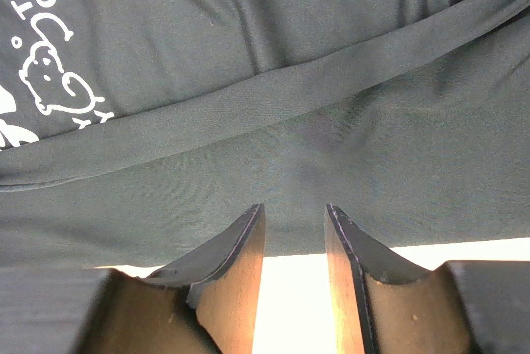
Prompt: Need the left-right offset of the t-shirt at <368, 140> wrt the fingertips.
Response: Around 42 mm to the right.

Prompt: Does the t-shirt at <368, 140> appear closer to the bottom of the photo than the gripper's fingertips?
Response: No.

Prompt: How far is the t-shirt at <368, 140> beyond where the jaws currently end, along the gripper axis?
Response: That'd be 48 mm.

